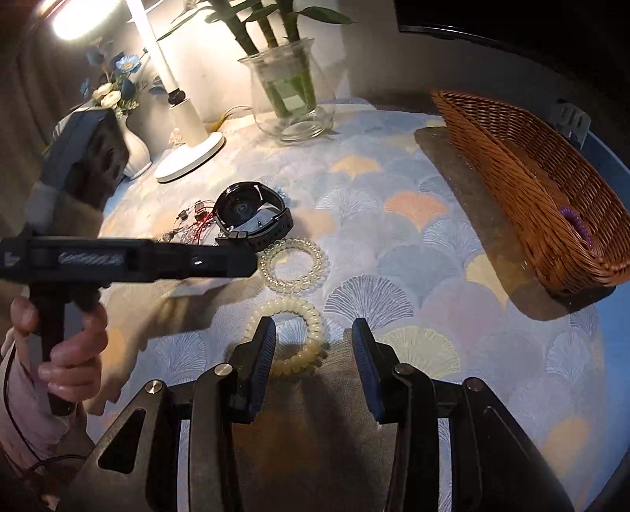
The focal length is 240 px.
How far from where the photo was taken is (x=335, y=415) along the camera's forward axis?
116 millimetres

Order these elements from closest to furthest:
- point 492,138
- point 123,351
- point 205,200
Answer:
point 492,138 < point 123,351 < point 205,200

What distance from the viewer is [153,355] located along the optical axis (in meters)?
0.160

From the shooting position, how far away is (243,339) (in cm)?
15.6

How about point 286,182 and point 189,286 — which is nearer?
point 189,286

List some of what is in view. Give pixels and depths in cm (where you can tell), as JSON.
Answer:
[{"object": "purple coil tie", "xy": [577, 223]}, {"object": "clear coil hair tie", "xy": [293, 266]}, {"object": "black watch", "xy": [252, 215], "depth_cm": 23.4}, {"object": "cream coil hair tie", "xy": [288, 335]}, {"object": "wicker basket", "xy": [532, 189]}, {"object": "small white flower vase", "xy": [130, 146]}]

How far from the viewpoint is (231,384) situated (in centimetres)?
7.3

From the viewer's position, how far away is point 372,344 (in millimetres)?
96

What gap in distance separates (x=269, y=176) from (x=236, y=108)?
29.7cm

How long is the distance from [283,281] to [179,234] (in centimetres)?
16.2

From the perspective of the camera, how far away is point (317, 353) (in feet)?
0.459

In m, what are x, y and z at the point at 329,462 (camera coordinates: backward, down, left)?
(-0.098, 0.109, -0.008)

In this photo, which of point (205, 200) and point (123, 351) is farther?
point (205, 200)

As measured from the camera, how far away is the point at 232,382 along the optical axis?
0.073m

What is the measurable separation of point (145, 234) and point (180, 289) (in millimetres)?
153

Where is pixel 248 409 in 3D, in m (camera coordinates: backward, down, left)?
(-0.064, 0.047, 0.021)

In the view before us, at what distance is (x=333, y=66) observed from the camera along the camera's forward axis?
0.331 meters

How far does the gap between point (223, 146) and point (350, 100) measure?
25.4 cm
